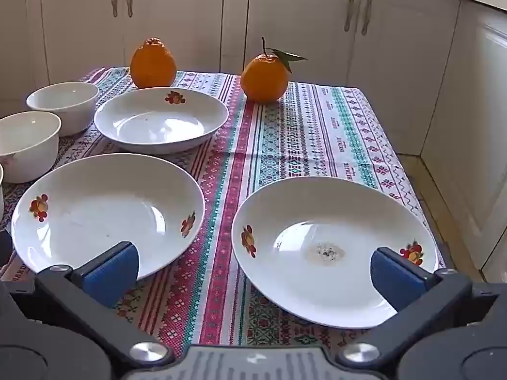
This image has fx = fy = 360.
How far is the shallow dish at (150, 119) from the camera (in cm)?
48.8
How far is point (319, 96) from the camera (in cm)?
65.7
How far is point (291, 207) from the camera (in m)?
0.350
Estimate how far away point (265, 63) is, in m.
0.570
